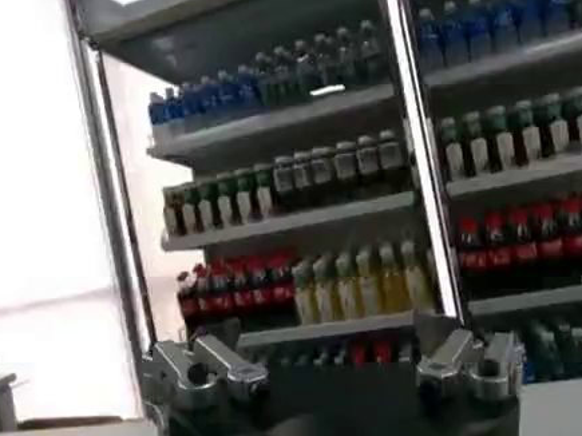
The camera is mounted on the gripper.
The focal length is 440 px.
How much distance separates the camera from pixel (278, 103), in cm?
153.0 cm
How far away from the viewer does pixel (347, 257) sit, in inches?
55.9 in
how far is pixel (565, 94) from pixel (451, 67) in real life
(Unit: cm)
33.0 cm
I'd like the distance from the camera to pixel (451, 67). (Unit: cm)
131.1 cm
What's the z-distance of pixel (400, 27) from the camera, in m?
1.218 m
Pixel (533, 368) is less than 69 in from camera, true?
Yes
